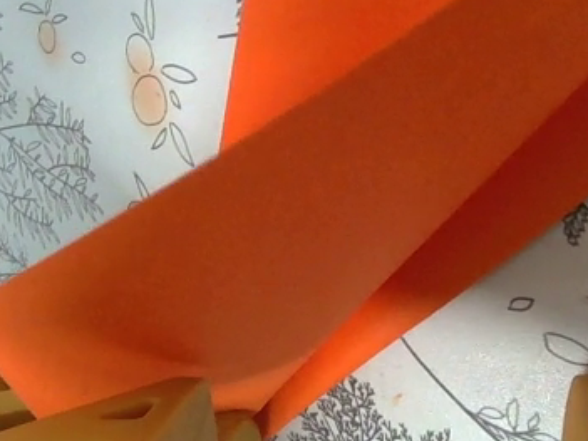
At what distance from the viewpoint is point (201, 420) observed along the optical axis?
0.312 ft

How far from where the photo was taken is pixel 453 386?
10.7 cm

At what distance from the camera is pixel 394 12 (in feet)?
0.30

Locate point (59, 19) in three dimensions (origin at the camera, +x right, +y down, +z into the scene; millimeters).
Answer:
(-56, -49, 164)

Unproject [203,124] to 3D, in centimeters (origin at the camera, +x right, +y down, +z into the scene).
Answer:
(-1.8, -1.9, 13.5)

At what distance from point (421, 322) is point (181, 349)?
1.53 inches

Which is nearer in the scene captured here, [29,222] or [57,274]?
[57,274]

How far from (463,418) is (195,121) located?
0.08 m

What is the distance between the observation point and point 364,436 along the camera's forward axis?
12.5 cm

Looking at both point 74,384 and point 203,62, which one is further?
point 203,62

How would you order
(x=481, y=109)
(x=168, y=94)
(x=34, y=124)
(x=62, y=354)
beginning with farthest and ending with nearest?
(x=34, y=124) → (x=168, y=94) → (x=62, y=354) → (x=481, y=109)

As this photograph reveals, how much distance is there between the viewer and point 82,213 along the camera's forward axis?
17.9 centimetres

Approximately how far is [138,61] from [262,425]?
0.260ft

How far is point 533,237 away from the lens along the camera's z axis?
0.283 feet

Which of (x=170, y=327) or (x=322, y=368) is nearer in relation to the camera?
(x=170, y=327)

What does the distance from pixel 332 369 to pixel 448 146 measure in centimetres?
5.5

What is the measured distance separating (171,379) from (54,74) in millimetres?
106

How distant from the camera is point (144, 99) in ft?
0.48

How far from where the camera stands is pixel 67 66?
16.6cm

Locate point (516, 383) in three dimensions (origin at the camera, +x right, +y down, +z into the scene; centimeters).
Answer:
(3.4, 2.4, 9.8)

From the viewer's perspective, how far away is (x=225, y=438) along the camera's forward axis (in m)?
0.12

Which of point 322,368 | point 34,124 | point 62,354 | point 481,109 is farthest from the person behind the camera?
point 34,124
